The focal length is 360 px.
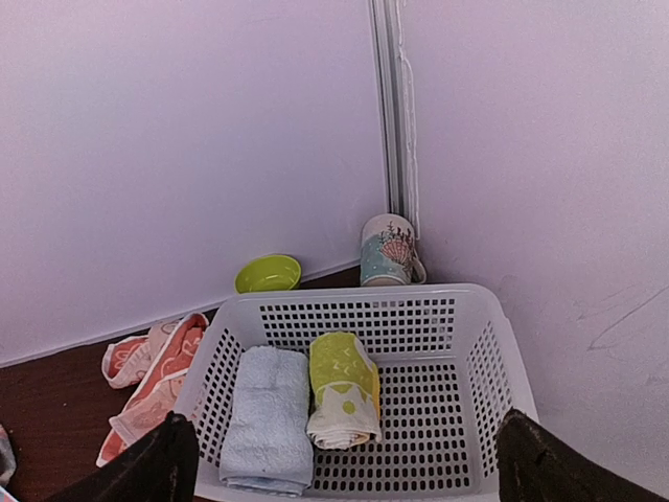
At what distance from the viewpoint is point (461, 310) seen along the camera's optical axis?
41.9cm

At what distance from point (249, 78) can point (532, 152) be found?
377 millimetres

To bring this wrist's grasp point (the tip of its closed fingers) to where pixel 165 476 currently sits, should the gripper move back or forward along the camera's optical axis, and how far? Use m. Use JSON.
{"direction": "back", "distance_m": 0.017}

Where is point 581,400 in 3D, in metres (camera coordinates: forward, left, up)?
(0.302, -0.265, -0.166)

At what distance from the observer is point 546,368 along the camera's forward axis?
1.174ft

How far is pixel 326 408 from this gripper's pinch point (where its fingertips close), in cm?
28.6

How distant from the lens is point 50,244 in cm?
45.7

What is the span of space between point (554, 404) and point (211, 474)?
39.9 cm

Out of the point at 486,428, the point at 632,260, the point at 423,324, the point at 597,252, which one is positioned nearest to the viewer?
the point at 632,260

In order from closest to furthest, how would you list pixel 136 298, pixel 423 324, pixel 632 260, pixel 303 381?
pixel 632 260
pixel 303 381
pixel 423 324
pixel 136 298

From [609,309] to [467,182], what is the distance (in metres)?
0.24

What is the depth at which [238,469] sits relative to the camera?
296 millimetres

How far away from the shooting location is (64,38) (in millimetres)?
321

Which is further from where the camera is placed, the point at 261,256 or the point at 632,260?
the point at 261,256

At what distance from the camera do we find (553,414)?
1.154 feet

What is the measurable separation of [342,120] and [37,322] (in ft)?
2.27

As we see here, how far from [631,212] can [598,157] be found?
0.171 ft

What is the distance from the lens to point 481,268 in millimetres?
455

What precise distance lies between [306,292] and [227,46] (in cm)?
35.1

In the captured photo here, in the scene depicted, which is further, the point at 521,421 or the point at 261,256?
the point at 261,256

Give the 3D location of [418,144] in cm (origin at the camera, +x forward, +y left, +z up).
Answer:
(51.6, -12.0, 15.8)

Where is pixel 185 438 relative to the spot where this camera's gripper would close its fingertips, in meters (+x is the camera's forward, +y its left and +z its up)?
(-0.004, 0.048, -0.002)

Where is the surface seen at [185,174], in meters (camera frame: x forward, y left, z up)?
(0.491, 0.232, 0.112)

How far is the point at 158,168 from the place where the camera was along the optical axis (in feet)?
1.55

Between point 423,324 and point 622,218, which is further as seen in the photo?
point 423,324

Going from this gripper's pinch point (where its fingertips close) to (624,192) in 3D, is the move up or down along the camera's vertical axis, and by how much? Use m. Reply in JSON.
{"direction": "up", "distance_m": 0.098}

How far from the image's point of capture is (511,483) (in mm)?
78
